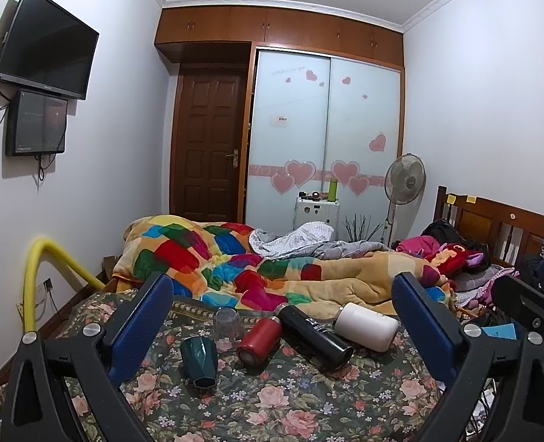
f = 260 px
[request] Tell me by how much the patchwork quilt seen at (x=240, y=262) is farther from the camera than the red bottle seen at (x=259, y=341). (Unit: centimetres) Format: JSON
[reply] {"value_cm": 62.0}
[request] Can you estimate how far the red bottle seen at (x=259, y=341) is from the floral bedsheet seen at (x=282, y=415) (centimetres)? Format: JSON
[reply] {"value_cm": 16.0}
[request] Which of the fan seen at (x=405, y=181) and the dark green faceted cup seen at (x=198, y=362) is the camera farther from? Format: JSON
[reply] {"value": "fan"}
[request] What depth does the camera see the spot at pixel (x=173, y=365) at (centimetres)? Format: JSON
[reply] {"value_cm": 44.3}
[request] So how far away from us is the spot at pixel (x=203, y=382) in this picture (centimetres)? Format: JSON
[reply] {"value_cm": 39.7}
